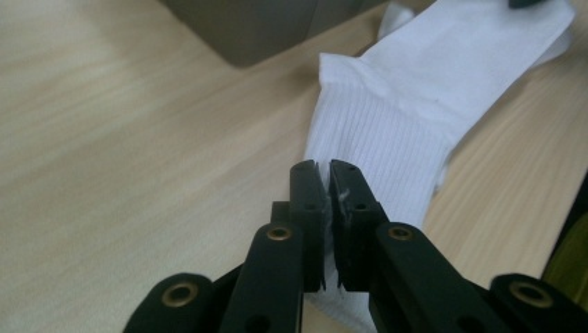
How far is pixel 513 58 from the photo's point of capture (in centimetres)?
21.4

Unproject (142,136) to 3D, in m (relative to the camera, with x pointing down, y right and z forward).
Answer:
(-0.015, -0.076, 0.150)

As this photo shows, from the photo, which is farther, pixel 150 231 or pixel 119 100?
pixel 119 100

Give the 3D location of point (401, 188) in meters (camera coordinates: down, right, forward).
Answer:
(0.011, 0.053, 0.150)

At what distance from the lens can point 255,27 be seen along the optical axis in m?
0.161

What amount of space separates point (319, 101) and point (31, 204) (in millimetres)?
138

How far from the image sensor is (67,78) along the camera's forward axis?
6.18 inches

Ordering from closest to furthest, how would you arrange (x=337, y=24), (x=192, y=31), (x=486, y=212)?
(x=486, y=212) < (x=192, y=31) < (x=337, y=24)

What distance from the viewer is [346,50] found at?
0.713 ft

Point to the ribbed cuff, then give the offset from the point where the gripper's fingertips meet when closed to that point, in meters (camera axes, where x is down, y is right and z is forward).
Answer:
(377, 142), offset (-0.020, 0.033, 0.041)

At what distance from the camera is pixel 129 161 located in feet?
0.468

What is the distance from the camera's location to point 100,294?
114mm

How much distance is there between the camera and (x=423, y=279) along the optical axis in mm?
56

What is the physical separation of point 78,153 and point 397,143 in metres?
0.156

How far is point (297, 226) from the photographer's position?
0.242ft

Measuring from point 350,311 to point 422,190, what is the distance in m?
0.081

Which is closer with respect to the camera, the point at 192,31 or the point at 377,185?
the point at 377,185

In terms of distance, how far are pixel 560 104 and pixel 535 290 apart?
260 mm
